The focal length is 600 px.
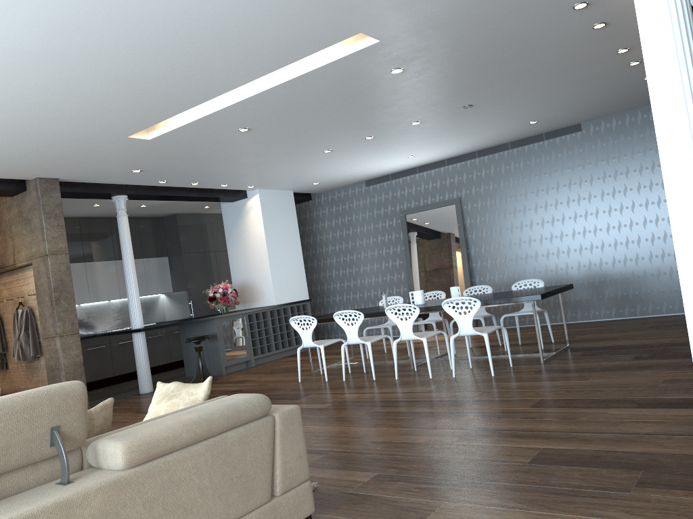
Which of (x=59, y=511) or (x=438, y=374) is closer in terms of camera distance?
(x=59, y=511)

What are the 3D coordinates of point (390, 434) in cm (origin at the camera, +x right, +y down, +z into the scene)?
(33, 129, 442)

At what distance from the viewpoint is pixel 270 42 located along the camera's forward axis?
444 centimetres

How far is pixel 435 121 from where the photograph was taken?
25.0 ft

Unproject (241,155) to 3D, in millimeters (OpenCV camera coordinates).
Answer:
(-1371, -1362, 7868)

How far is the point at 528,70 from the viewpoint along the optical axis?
607cm

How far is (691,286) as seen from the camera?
6.44ft

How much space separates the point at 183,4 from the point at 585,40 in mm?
3655

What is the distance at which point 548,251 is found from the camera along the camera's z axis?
9.45 metres

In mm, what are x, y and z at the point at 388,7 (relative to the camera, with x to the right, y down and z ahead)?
(293, -1749, 4153)

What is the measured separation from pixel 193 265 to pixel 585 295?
7298 mm

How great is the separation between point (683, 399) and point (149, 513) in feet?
11.9

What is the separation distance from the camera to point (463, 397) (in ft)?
17.2

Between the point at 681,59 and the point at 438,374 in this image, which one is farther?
the point at 438,374

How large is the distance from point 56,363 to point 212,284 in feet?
16.7

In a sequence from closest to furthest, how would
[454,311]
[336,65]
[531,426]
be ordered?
[531,426]
[336,65]
[454,311]

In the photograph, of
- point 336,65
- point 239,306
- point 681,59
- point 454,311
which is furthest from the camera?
point 239,306

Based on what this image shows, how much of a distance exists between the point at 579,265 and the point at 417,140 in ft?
10.5

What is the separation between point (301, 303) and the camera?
1108cm

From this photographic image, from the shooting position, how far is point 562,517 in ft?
8.59

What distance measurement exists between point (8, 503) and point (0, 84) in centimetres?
353

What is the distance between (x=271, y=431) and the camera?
9.26 ft

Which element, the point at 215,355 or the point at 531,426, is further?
the point at 215,355
